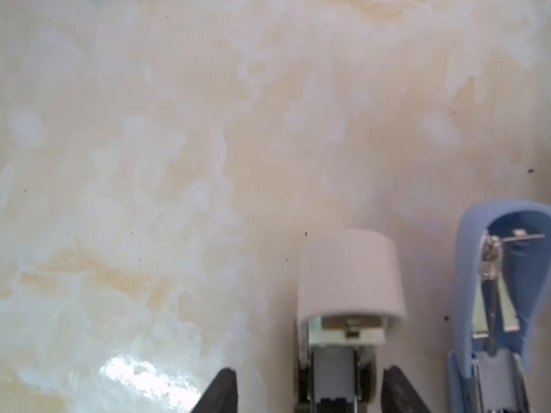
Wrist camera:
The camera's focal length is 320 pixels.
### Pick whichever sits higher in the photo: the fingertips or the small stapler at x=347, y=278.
The small stapler at x=347, y=278.

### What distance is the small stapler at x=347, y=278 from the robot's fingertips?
5.1 cm.

